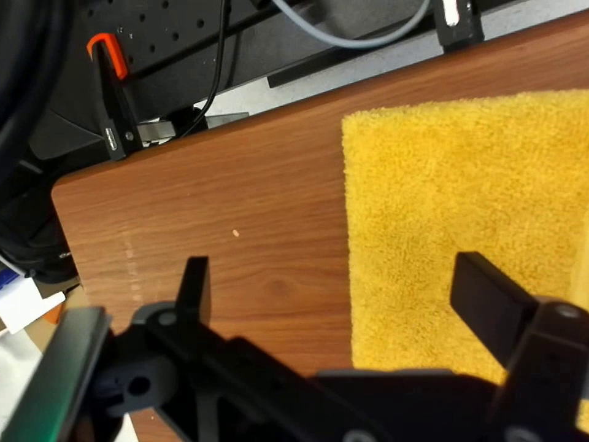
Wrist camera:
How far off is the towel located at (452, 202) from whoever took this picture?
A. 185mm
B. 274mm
B
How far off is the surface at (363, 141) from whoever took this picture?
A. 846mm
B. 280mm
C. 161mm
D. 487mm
B
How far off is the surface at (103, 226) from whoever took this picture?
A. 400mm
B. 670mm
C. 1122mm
A
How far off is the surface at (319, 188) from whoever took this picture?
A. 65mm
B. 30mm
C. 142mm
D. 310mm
D
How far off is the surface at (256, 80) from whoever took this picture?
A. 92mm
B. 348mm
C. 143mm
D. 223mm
B
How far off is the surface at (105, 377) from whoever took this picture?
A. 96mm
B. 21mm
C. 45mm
A
